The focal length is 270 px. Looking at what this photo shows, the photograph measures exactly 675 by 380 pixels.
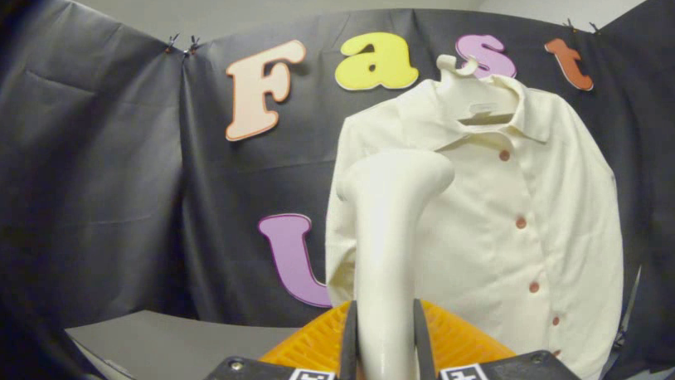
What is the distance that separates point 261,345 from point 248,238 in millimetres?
329

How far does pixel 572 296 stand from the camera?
0.777 feet

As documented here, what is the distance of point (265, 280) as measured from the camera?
659 millimetres

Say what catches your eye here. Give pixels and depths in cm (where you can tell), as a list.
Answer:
- white hanger (462,75)
- grey counter (176,348)
- shirt (516,225): 27.5 cm
- garment steamer (388,275): 13.0 cm

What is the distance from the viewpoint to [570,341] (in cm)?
21.2

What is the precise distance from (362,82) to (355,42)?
0.596 ft

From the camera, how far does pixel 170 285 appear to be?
1.801 feet

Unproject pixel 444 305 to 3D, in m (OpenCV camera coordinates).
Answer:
(0.112, 0.150, 0.260)

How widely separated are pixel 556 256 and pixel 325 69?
0.74 meters

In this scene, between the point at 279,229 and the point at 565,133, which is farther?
the point at 279,229

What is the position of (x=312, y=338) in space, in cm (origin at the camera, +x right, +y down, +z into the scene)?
(-1.4, 7.4, 10.3)

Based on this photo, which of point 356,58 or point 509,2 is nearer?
point 356,58

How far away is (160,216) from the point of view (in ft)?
1.88

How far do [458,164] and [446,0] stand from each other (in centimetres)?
240.0

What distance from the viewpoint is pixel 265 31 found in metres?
0.77

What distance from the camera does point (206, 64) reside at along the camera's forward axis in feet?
2.48

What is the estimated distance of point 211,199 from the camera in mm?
688

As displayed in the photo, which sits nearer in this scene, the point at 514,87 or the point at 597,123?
the point at 514,87
